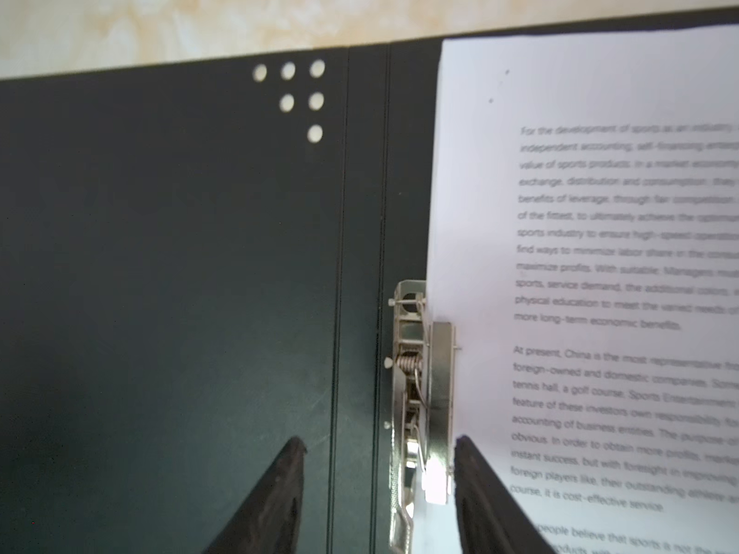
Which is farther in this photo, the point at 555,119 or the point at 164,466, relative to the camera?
the point at 164,466

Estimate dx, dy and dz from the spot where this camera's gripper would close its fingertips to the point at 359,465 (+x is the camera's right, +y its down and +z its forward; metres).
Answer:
(-0.005, 0.026, 0.040)

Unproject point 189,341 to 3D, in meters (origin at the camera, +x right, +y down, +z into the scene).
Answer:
(-0.088, 0.030, 0.155)

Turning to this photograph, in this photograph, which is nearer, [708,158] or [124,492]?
[708,158]

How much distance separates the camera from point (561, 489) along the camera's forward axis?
0.119 metres

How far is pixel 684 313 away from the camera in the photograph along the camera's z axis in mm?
114

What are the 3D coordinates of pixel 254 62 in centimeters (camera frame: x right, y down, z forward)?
(-5.7, -10.1, 15.8)

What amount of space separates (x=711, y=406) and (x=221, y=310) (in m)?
0.204

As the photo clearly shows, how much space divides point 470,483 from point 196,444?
0.135m

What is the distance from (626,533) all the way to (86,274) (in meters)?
0.270

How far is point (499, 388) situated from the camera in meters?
0.125

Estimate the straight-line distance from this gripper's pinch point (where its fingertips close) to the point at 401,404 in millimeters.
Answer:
38

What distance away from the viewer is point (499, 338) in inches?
4.93

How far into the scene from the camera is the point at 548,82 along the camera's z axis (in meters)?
0.131

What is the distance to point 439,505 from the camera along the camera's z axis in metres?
0.127

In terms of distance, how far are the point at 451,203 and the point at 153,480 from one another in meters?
0.190

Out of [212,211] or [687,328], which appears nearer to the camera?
[687,328]

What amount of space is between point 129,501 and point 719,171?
29.7 cm

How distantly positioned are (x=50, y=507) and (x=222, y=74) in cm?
23.1

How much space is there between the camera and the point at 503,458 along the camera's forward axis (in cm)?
12.3

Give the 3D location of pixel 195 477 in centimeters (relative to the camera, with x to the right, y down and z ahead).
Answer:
(-8.3, 9.0, 15.0)

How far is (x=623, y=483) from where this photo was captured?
0.115 meters

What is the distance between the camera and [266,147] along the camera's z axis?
0.501ft

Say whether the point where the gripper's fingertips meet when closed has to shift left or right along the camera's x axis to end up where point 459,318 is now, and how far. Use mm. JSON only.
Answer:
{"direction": "right", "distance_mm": 37}

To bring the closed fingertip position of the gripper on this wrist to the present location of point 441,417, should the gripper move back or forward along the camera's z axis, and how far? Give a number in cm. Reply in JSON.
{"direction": "forward", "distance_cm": 3.2}
